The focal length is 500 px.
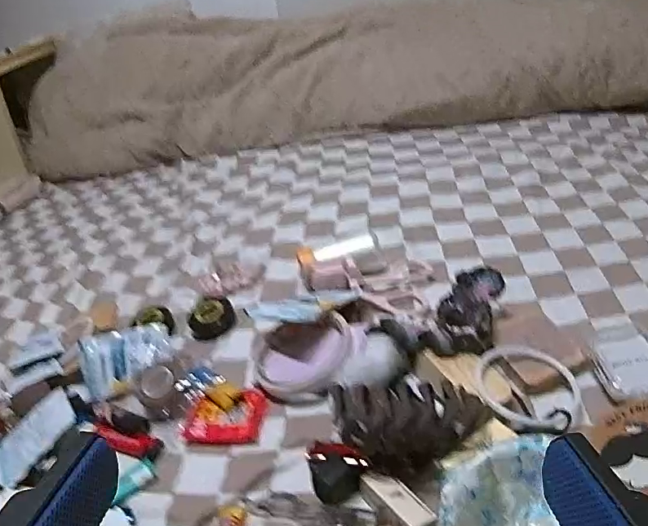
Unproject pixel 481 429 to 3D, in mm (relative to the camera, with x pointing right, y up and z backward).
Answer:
(104, -109, -307)

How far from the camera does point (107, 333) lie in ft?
1.730

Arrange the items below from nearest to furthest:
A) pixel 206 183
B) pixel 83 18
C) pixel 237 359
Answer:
pixel 237 359 < pixel 206 183 < pixel 83 18

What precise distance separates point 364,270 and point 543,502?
0.306 m

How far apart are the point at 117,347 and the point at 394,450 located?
0.293 meters

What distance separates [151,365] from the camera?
0.428m

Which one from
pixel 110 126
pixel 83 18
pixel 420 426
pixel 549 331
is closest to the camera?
pixel 420 426

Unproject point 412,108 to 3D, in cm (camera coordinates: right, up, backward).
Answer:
(15.4, 27.2, -84.9)

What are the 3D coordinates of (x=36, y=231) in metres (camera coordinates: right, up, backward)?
(-0.502, 0.062, -0.778)

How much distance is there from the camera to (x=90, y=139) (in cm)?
92.1

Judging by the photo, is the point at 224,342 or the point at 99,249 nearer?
the point at 224,342

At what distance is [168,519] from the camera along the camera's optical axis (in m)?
0.314

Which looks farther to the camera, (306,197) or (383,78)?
(383,78)

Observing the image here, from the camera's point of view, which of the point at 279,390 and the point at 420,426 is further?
the point at 279,390

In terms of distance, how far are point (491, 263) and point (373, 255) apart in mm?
123

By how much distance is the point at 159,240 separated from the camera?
683 mm

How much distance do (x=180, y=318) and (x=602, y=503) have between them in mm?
494

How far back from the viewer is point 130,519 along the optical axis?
0.302 m

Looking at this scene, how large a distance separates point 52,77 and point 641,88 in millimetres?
1187

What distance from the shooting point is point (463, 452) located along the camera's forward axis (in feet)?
0.948

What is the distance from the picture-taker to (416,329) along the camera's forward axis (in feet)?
1.252

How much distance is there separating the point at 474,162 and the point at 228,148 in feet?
1.495

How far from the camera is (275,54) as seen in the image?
93.2 centimetres
